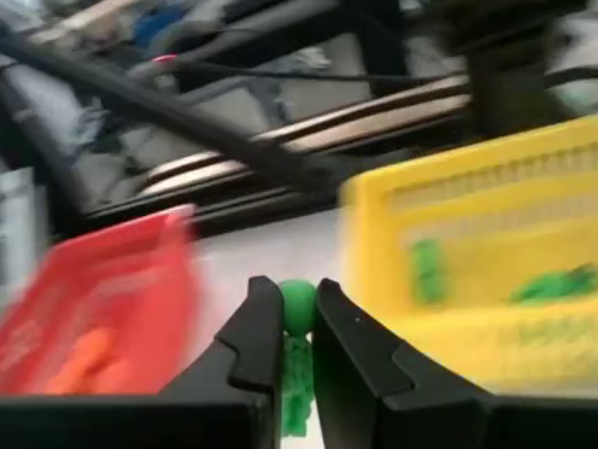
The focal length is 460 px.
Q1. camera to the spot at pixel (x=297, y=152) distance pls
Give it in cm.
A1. 33 cm or so.

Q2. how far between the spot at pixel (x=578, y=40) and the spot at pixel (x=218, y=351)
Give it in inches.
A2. Best guess: 15 in.

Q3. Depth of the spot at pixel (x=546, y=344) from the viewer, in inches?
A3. Roughly 8 in.

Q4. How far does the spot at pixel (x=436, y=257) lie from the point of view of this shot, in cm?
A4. The spot at pixel (x=436, y=257) sits about 25 cm away.

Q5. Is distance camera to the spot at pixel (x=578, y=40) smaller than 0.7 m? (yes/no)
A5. Yes

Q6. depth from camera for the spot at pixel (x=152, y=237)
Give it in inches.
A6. Its depth is about 12 in.

